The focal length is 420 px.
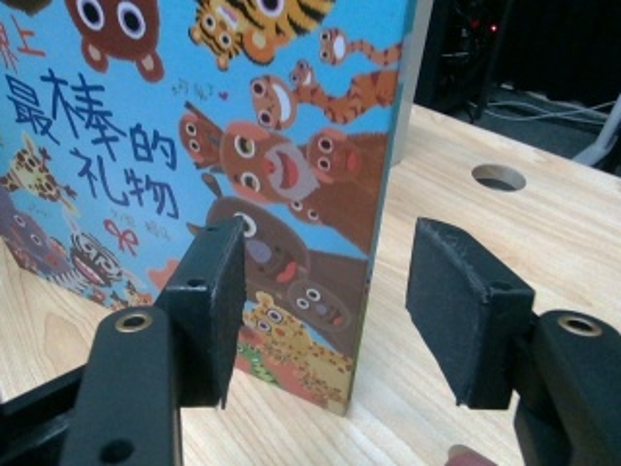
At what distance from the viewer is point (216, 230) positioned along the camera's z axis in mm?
97

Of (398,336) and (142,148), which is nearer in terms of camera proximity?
(142,148)

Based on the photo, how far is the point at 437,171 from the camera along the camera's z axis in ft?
1.41

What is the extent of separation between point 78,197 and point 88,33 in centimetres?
9.6

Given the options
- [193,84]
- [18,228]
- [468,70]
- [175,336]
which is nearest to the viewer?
[175,336]

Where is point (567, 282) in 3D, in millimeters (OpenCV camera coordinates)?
(186, 36, 316)

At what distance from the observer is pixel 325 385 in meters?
0.22

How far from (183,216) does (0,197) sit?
0.496 ft

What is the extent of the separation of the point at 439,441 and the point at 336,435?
0.05 m

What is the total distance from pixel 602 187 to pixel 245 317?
1.249ft

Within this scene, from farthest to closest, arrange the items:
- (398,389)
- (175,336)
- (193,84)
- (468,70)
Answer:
(468,70) → (398,389) → (193,84) → (175,336)

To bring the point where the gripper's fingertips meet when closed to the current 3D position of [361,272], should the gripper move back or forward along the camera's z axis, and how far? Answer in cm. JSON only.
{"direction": "forward", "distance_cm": 5.0}

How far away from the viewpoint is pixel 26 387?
0.779 feet

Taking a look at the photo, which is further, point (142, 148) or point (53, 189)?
point (53, 189)

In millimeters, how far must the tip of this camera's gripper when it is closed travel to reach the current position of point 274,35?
65

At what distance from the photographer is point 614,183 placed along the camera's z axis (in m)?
0.42

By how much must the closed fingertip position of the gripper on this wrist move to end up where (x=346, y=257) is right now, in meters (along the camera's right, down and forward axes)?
(0.011, 0.003, 0.048)

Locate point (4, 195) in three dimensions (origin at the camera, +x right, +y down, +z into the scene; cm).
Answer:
(-19.0, -2.3, 24.9)

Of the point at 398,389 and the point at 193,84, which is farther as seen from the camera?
the point at 398,389

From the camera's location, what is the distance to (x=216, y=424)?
0.742ft

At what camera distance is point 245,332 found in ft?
0.73

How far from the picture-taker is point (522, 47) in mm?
1961

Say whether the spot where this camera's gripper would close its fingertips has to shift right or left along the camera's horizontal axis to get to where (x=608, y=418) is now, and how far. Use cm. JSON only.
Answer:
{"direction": "right", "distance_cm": 3.3}

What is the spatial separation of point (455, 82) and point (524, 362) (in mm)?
1975

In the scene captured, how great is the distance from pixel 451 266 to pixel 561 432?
33 mm

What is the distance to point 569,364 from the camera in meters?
0.06

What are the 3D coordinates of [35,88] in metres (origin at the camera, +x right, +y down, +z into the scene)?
(-0.122, -0.064, 0.179)
